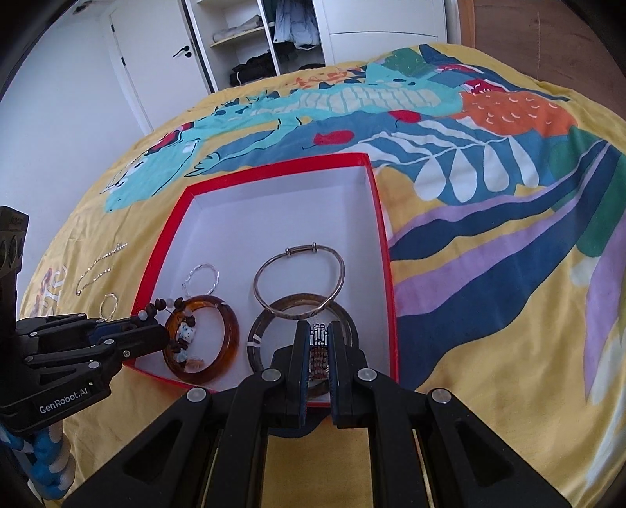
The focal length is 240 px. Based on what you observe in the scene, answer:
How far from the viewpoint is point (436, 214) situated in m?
0.19

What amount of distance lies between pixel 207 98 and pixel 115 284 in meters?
1.01

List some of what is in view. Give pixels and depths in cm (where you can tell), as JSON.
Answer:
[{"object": "twisted silver ring", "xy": [201, 279]}, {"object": "silver chain", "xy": [93, 265]}, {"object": "red box", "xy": [385, 249], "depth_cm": 15.2}, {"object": "twisted silver hoop", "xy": [108, 304]}, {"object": "thin metal bangle", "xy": [299, 281]}, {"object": "dark brown bangle", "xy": [258, 328]}]

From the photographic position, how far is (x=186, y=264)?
8.87 inches

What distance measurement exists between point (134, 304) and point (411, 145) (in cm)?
36.2

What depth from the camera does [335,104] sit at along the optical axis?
0.41m

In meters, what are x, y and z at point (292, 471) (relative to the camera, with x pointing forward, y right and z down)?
(0.106, -0.016, 0.125)

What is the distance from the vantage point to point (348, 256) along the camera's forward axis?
189 millimetres

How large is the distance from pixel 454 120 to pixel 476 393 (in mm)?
409

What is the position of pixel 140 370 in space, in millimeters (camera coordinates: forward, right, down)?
(136, -138, 80)

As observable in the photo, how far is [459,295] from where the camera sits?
0.487ft

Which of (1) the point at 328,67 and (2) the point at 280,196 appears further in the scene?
(1) the point at 328,67

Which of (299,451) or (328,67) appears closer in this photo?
(299,451)

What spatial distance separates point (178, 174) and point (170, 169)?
2.58 inches

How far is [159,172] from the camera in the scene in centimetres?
41.7

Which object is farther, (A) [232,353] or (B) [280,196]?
(B) [280,196]

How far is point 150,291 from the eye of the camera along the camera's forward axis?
0.18 m

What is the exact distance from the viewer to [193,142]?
472 millimetres
